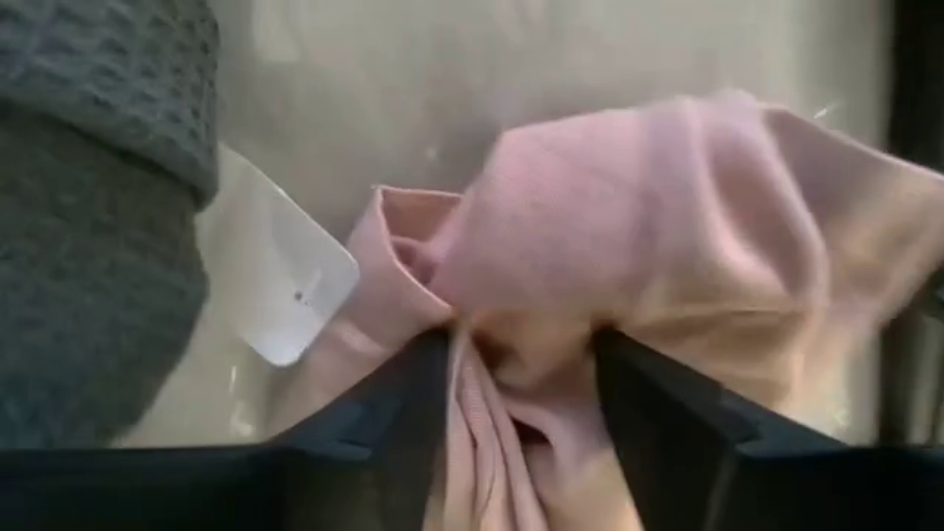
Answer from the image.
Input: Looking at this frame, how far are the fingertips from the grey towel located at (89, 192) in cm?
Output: 8.3 centimetres
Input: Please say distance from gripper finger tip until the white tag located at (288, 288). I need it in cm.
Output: 5.3 centimetres
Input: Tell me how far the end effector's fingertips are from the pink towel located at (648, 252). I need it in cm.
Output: 3.6 centimetres
